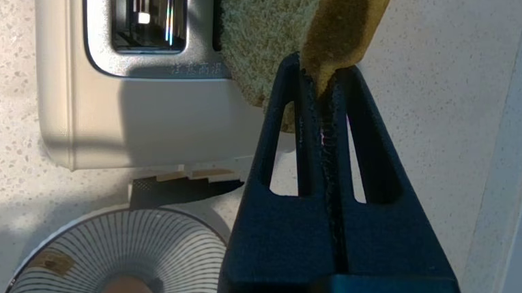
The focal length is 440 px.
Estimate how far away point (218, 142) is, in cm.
19.6
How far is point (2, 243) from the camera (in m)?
0.320
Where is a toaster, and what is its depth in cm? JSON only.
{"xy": [143, 106], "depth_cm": 17.7}
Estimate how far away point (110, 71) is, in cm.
17.0
